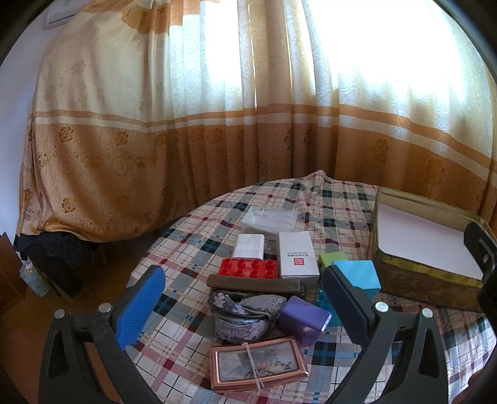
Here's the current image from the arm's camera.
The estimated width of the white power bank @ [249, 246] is 3.5 cm.
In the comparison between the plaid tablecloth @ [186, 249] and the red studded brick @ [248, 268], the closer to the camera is the red studded brick.
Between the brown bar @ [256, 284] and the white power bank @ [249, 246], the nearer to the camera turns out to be the brown bar.
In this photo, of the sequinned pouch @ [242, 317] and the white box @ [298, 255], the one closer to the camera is the sequinned pouch.
